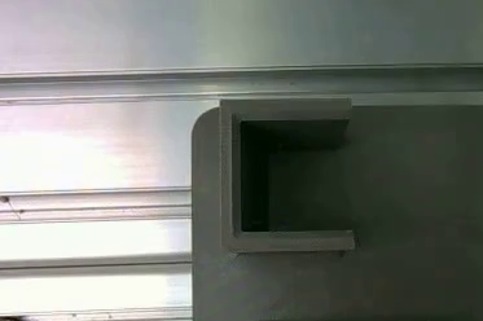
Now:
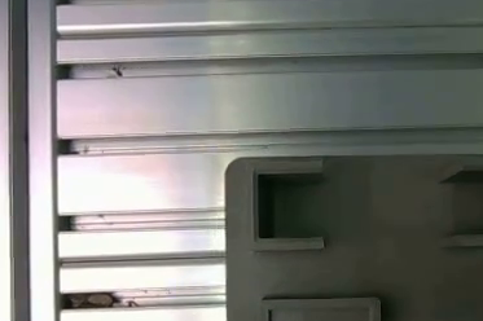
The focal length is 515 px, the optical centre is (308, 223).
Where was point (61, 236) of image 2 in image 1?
out of view
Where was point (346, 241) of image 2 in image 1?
[384, 238]
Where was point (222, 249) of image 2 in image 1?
[188, 250]
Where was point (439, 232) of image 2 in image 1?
out of view
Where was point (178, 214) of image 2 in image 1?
[125, 196]
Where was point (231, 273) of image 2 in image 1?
[199, 288]
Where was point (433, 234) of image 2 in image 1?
out of view
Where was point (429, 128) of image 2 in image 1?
out of view
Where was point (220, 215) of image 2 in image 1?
[189, 198]
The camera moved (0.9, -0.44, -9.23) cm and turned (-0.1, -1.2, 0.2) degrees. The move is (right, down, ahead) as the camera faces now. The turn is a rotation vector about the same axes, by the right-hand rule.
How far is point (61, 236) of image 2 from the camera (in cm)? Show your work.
Same point in image 1: out of view, so can't triangulate
Depth by eye ≈ 26.3 cm
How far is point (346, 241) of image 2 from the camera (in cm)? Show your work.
Same point in image 1: (384, 238)
Lens distortion: small
Corrected for the turn = (384, 238) rotated by (0.1, 1.2, -0.2) degrees = (395, 237)
Parallax in x = 395 - 346 = 49 px
Pixels from centre = 395 - 308 = 87 px
Depth = (focal length * move right - pixels from centre * move ahead) / parallax = (515 * 0.9 - 87 * (-9.23)) / 49 = (463.5 - (-803.01)) / 49 = 1266.51 / 49 = 25.8 cm
